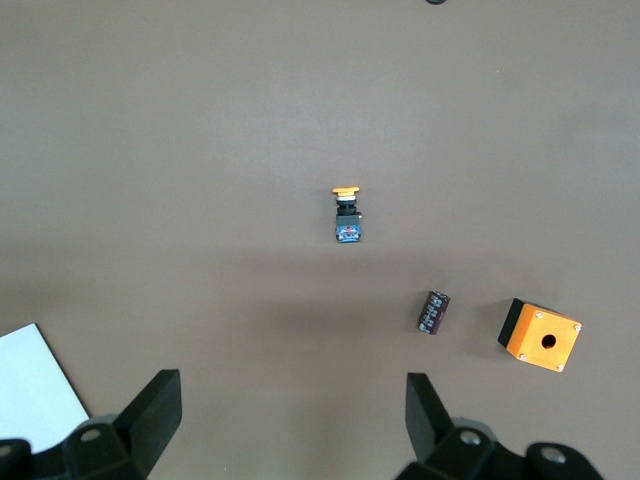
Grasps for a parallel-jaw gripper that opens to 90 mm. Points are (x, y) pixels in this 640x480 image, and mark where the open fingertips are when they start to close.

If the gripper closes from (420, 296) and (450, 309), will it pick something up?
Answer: Yes

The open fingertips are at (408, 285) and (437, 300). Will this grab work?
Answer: No

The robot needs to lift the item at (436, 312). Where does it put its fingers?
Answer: [[418, 305], [445, 315]]

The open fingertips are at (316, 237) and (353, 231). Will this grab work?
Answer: No

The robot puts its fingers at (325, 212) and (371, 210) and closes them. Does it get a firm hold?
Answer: Yes

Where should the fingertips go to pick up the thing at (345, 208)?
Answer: [[330, 214], [367, 213]]

